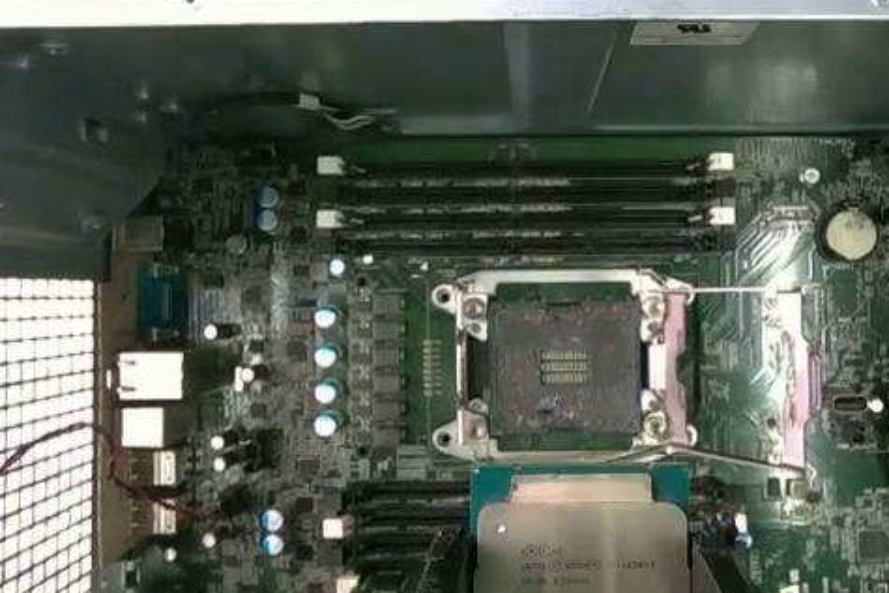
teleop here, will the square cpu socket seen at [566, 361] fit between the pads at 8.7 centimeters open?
yes
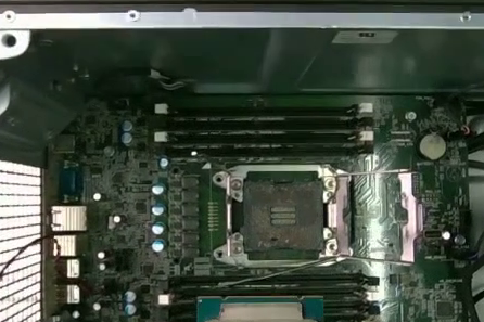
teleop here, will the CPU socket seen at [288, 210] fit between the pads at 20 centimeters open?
yes
